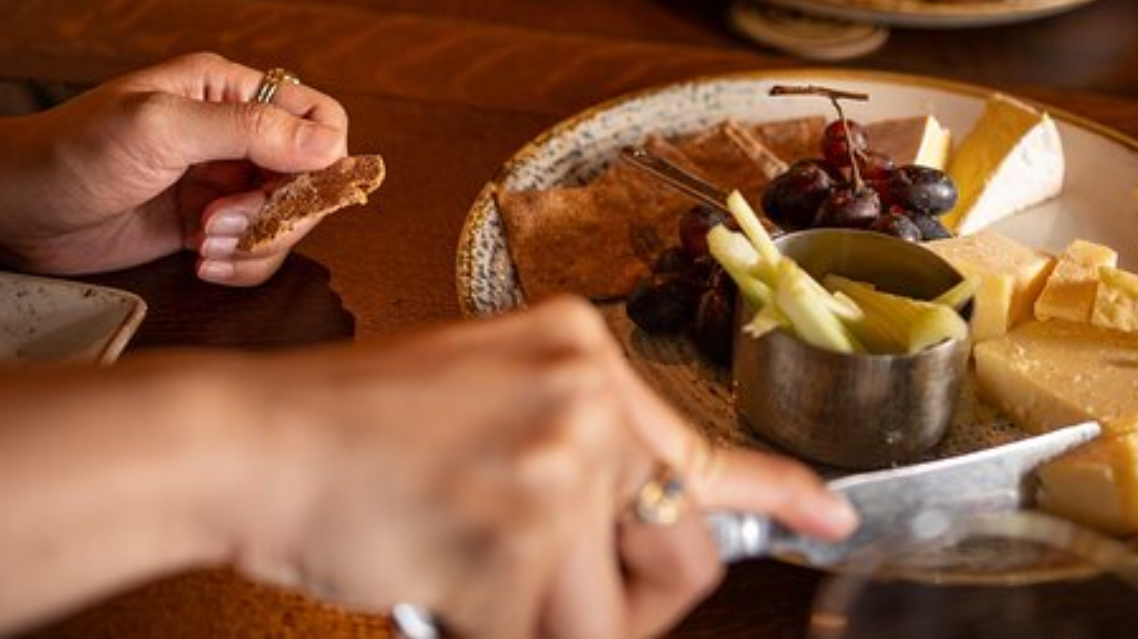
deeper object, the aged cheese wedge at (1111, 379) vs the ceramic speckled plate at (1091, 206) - The ceramic speckled plate
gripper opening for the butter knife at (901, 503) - 0.02m
